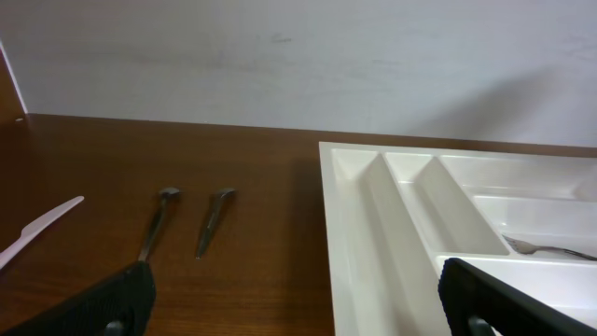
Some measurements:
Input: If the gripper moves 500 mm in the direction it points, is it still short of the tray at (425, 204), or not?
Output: No.
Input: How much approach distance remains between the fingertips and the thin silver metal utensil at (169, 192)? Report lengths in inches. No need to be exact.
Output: 11 in.
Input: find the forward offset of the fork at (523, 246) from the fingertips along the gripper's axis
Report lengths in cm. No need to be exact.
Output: 21 cm.
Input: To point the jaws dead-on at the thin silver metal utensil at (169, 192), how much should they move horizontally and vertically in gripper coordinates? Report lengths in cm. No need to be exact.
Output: 18 cm to the left; 14 cm down.
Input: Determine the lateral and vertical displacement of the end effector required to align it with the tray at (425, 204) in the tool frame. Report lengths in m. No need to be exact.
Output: 0.18 m to the right; 0.16 m down.
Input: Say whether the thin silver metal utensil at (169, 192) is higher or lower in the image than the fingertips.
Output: Higher.
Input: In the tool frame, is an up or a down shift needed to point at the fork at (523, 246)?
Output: Down.
